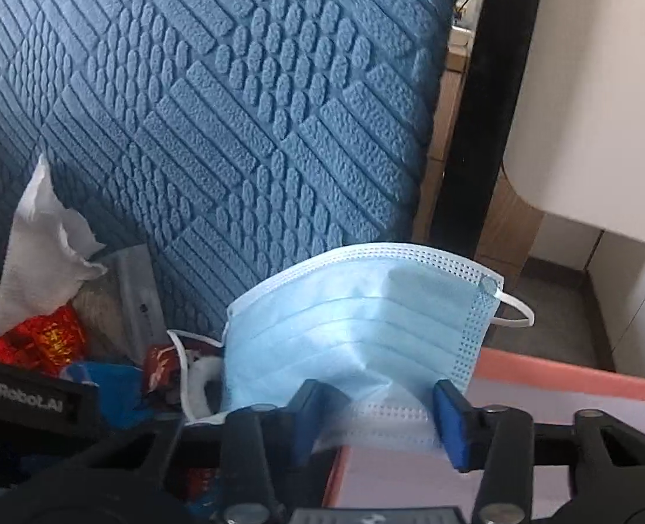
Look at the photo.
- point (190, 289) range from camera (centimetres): 26.0
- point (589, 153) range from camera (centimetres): 15.3
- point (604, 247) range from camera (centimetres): 98.0
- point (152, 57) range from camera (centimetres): 19.5
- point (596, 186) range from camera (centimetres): 15.8
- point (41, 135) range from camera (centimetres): 24.2
